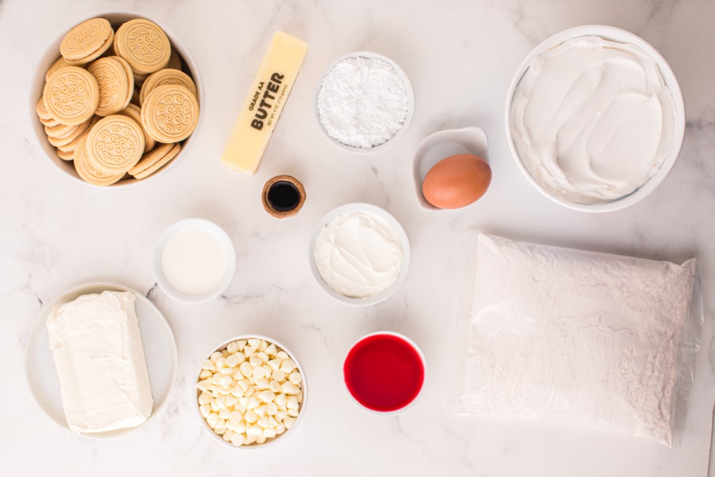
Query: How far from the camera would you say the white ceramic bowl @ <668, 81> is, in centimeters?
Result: 50.0 cm
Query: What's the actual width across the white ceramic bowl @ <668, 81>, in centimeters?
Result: 14.4 cm
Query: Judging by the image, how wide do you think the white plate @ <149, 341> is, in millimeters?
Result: 134 mm
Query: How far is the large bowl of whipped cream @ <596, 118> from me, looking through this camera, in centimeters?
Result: 50.6 cm
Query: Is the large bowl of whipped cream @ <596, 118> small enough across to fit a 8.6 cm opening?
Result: no
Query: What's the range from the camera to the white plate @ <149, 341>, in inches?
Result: 22.3 in
